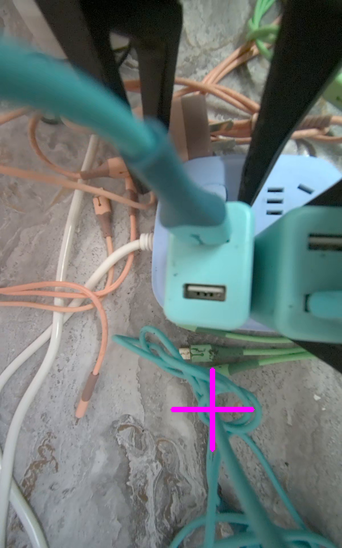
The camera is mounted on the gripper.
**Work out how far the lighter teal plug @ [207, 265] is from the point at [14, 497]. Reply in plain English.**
Straight line: 218 mm.

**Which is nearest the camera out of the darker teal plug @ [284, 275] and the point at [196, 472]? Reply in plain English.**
The darker teal plug @ [284, 275] is nearer the lens.

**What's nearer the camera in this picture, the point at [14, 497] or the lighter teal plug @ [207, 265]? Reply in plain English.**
The lighter teal plug @ [207, 265], by the look of it.

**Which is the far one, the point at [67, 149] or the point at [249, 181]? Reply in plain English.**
I think the point at [67, 149].

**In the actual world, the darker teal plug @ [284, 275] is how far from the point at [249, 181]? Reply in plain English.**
Looks like 46 mm.

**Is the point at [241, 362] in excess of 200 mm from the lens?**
no

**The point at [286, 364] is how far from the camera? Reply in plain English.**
126 mm, roughly.

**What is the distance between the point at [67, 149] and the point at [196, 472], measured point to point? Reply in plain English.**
Straight line: 254 mm.

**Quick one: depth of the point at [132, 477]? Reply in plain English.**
Maybe 132 mm.

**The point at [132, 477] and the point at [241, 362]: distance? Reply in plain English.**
107 mm or so.

